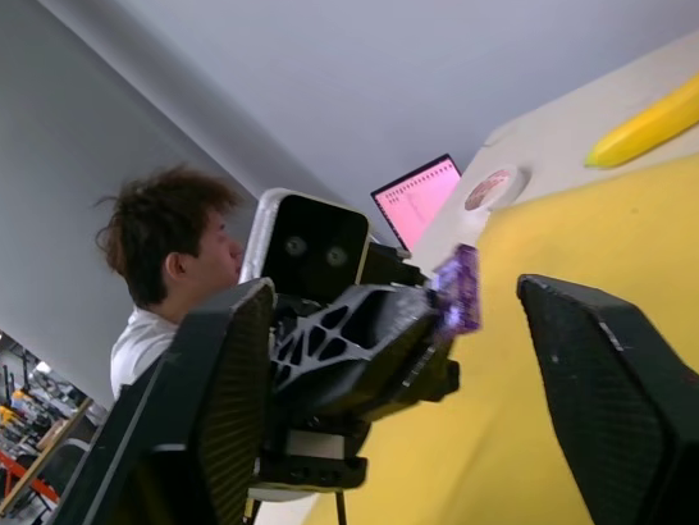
Query: nearer the camera? point [199, 319] or point [350, 268]
[A] point [199, 319]
[B] point [350, 268]
Result: A
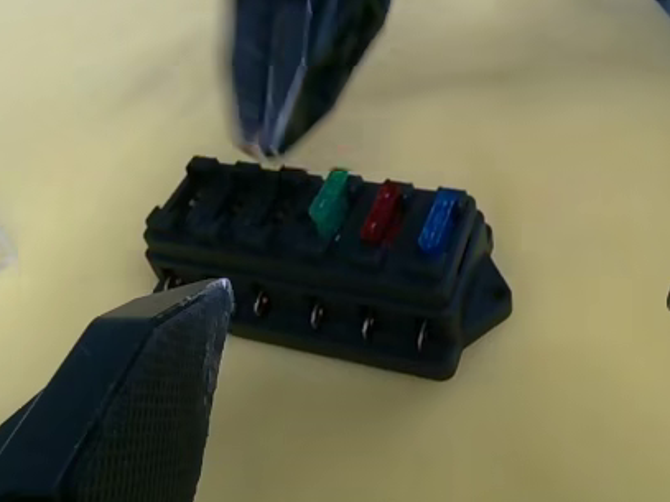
Query: nearer the camera? point [282, 55] or point [387, 343]
[A] point [387, 343]
[B] point [282, 55]
Result: B
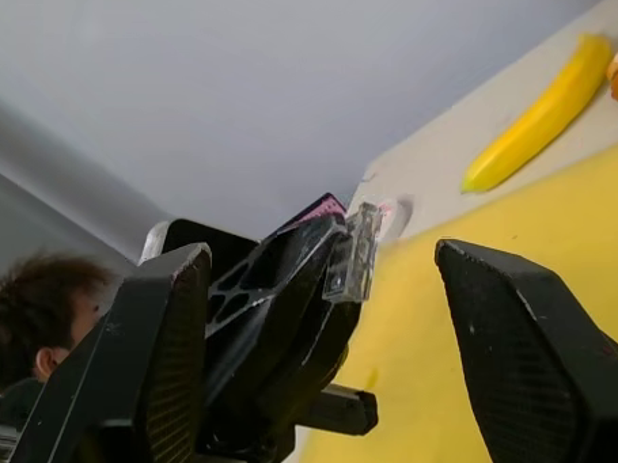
Query: nearer the camera? point [46, 431] or point [496, 276]
[A] point [496, 276]
[B] point [46, 431]
Result: B
